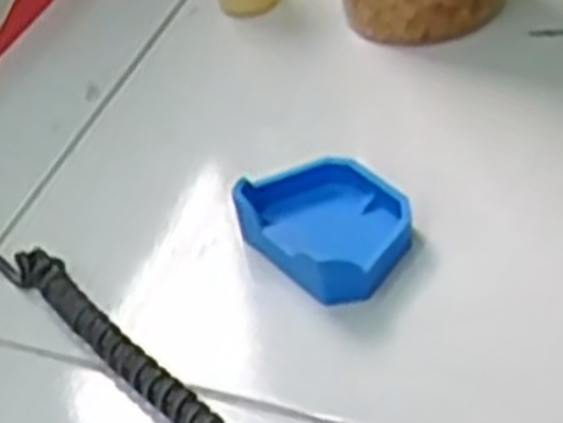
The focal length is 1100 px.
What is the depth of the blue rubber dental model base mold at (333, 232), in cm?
49.1
